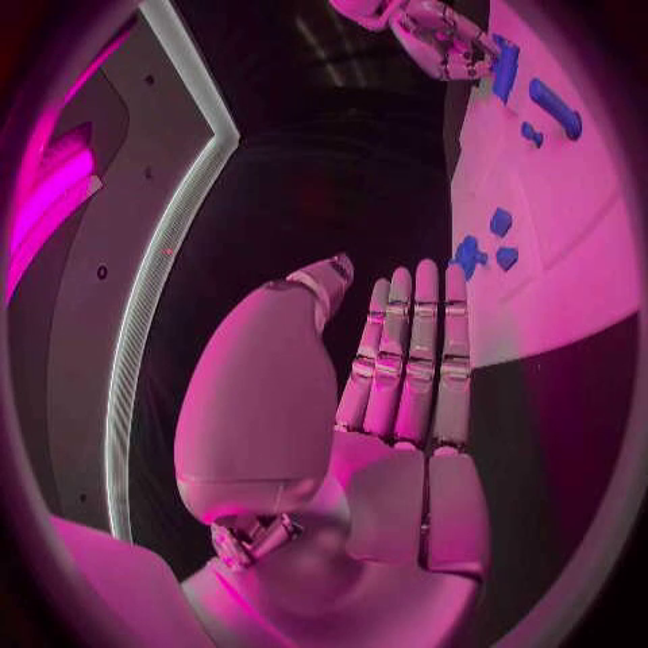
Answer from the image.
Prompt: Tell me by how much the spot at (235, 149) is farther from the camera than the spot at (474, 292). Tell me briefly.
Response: Something like 109 centimeters.

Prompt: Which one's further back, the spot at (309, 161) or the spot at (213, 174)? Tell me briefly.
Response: The spot at (213, 174) is further away.

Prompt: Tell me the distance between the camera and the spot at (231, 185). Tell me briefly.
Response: Around 114 centimeters.

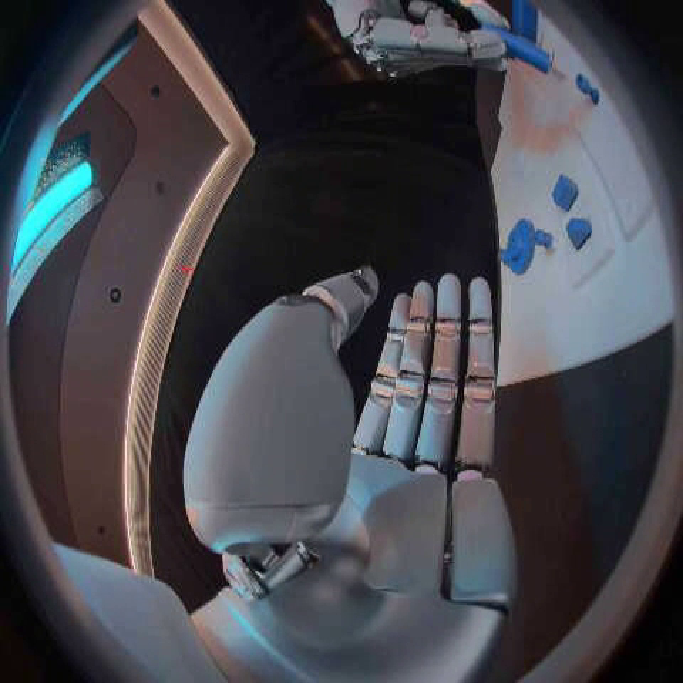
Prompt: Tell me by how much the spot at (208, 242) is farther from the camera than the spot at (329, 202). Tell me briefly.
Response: Something like 34 centimeters.

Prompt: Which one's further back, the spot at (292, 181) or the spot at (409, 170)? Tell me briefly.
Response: The spot at (292, 181) is further away.

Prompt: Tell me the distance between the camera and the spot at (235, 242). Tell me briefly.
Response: Around 107 centimeters.

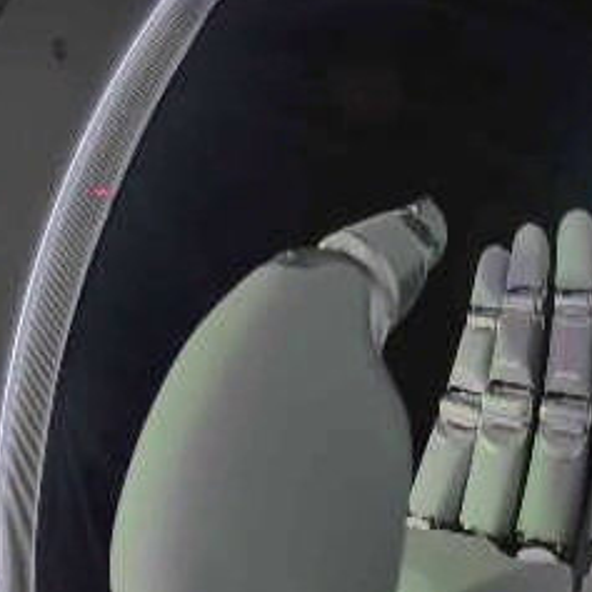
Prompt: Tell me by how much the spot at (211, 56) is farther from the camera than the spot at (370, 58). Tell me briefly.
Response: Something like 46 centimeters.

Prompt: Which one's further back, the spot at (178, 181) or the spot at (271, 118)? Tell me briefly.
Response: The spot at (178, 181) is further away.

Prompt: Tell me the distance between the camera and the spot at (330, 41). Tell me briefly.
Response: Around 104 centimeters.

